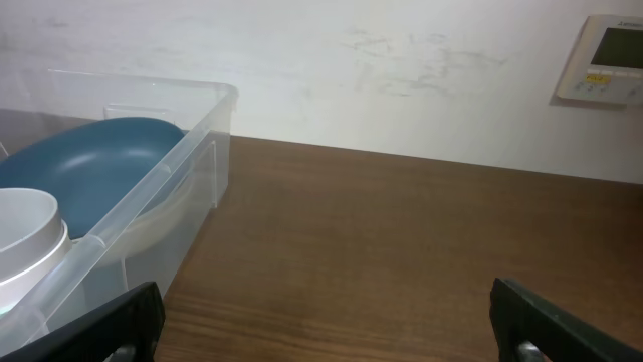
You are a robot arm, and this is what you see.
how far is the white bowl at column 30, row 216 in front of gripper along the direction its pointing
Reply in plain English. The forward distance from the fingertips along the gripper's pointing direction to the white bowl at column 30, row 216 is 94 mm.
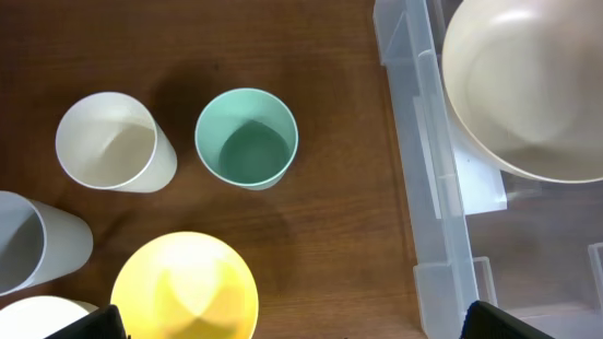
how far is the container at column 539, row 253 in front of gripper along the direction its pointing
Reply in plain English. The forward distance from the fingertips along the gripper's pointing direction to the container at column 539, row 253 is 211 mm.
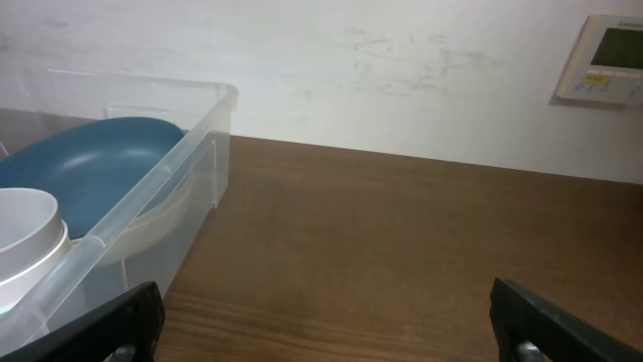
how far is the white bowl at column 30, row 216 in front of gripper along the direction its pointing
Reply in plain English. The forward distance from the fingertips along the gripper's pointing direction to the white bowl at column 30, row 216 is 95 mm.
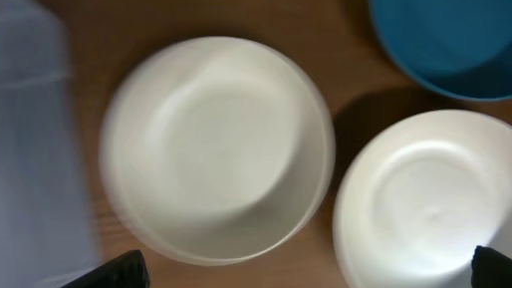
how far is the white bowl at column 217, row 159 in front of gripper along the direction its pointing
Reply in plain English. The forward distance from the fingertips along the gripper's pointing direction to the white bowl at column 217, row 159 is 224 mm.
